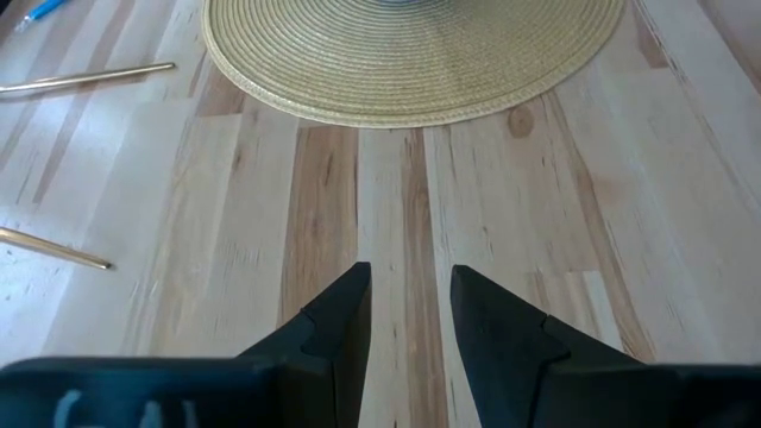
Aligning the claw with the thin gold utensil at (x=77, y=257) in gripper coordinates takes 20.4 centimetres to the left and 5.0 centimetres down.
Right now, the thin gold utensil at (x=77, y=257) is 24.3 centimetres from the gripper tips.
